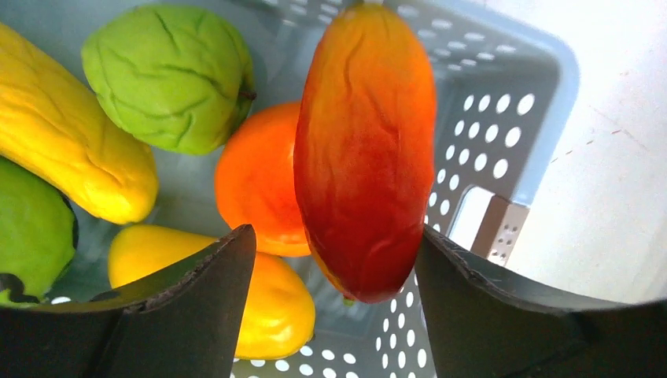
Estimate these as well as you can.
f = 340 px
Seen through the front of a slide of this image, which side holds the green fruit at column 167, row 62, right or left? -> left
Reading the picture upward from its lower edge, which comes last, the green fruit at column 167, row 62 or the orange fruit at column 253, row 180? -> the green fruit
